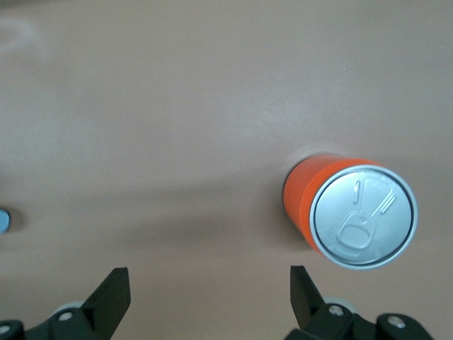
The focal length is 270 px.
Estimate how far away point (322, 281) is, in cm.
64.0
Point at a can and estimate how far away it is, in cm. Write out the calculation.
Pixel: (352, 209)
Opposite edges: (323, 254), (376, 162)
Span in pixels = sqrt((376 - 323)**2 + (254 - 162)**2) = 106 px
Physical span ~ 16.4 cm
Distance = focal length * physical span / span in pixels = 270 * 16.4 / 106 = 41.8 cm
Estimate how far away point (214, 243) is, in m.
0.643
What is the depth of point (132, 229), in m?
0.649
